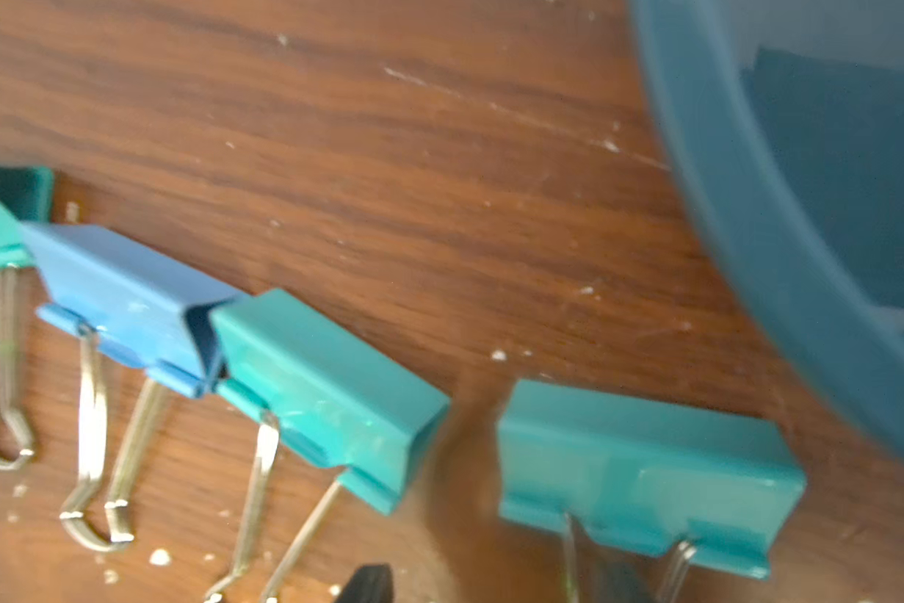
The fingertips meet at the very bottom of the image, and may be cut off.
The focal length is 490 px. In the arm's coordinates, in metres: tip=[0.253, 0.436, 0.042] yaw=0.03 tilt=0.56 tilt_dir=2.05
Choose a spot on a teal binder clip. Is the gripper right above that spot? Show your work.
Teal binder clip: pixel (681, 482)
Going straight down, the gripper lands at: (488, 550)
Error right in the picture ≈ 0.039 m
Error up in the picture ≈ 0.021 m
Picture right, in the arm's axes = (cos(yaw), sin(yaw)) = (cos(0.03), sin(0.03)) = (1.000, 0.030)
Picture up, in the arm's axes = (-sin(yaw), cos(yaw)) = (-0.030, 1.000)
Move = error right * picture right + error up * picture up = 0.039 * (1.000, 0.030) + 0.021 * (-0.030, 1.000) = (0.038, 0.022) m
Goal = tip + move = (0.253, 0.436) + (0.038, 0.022) = (0.291, 0.458) m
Length of the move = sqrt(0.038^2 + 0.022^2) = 0.044 m
Lined up (within 0.02 m)? 0.044 >= 0.02, so no
